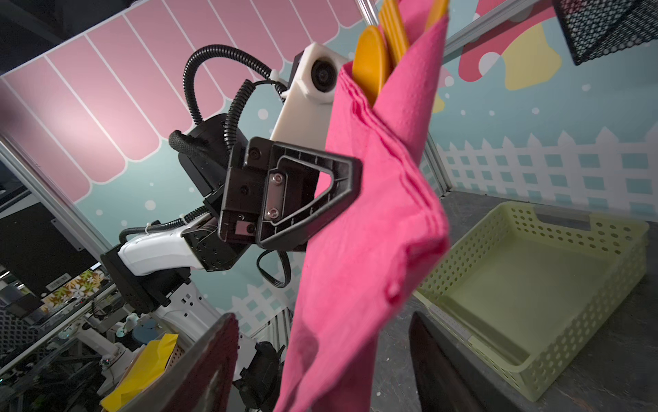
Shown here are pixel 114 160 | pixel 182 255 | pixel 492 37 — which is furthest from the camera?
pixel 114 160

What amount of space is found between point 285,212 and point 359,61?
3.46 inches

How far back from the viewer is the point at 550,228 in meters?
0.440

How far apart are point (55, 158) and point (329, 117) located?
2.735ft

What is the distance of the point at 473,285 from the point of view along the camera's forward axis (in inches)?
18.99

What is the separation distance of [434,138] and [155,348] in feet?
3.761

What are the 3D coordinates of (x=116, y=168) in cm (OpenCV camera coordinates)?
(-57.9, -7.6, 64.2)

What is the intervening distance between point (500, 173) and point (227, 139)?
753 millimetres

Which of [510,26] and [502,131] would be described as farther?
[502,131]

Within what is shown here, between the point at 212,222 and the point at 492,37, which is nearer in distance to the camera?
the point at 212,222

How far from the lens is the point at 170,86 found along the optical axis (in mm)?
651

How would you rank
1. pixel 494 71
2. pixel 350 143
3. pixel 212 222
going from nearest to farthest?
1. pixel 350 143
2. pixel 212 222
3. pixel 494 71

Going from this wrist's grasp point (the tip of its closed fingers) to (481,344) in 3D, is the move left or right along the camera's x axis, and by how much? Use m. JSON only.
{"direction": "right", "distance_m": 0.220}

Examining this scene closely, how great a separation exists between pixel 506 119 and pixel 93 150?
3.552 ft

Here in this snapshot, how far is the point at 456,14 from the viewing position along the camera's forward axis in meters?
0.538

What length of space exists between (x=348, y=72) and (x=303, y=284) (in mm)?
107

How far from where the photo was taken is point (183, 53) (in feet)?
2.131

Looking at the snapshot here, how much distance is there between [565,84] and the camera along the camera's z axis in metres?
0.437

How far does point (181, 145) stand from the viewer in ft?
0.706

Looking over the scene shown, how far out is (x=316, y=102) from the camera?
0.175m

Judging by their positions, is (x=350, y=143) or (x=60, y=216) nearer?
(x=350, y=143)

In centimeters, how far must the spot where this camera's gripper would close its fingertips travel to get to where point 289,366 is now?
2.1

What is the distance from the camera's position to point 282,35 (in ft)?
2.310

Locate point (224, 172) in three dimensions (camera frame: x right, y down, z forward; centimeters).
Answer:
(-9.6, -2.3, 22.5)

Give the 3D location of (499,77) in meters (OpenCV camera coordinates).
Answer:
(0.407, -0.260, 0.531)

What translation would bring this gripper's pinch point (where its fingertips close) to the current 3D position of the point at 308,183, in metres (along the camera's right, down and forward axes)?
(-0.008, -0.059, 0.058)

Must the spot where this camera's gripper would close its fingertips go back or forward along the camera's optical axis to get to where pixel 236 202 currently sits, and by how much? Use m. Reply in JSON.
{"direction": "forward", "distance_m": 0.055}
